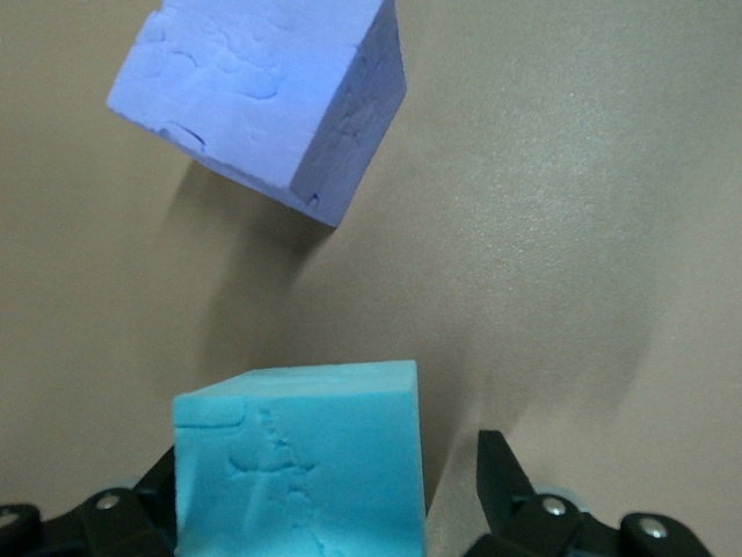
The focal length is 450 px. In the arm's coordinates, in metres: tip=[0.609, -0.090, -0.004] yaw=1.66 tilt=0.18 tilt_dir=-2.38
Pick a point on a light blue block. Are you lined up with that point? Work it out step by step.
Light blue block: pixel (297, 458)
Where the gripper would land: (346, 453)
Error right in the image ≈ -0.002 m
Error up in the image ≈ 0.016 m
Image right, in the arm's axes = (cos(yaw), sin(yaw)) = (cos(1.66), sin(1.66)) = (-0.089, 0.996)
Image up, in the arm's axes = (-sin(yaw), cos(yaw)) = (-0.996, -0.089)
Move = error right × image right + error up × image up = -0.002 × (-0.089, 0.996) + 0.016 × (-0.996, -0.089) = (-0.016, -0.003) m
Goal = tip + move = (0.609, -0.090) + (-0.016, -0.003) = (0.593, -0.093) m
Distance to move = √((-0.016)² + (-0.003)²) = 0.016 m
Lined up (within 0.02 m)? 0.016 < 0.02, so yes
